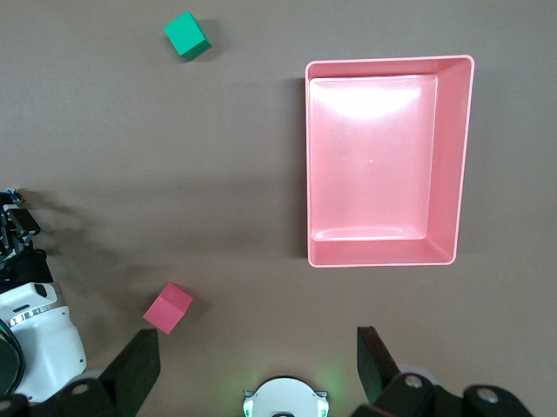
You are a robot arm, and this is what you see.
1. Estimate the camera's range to the green cube. Tell me briefly.
52.2 centimeters, roughly.
2. Planning a pinch grasp on the green cube: how wide is it? Tell me briefly.
The green cube: about 5.0 centimeters.
3. Depth reading at the pink bin? Tell me briefly.
Roughly 59.3 centimeters from the viewpoint.
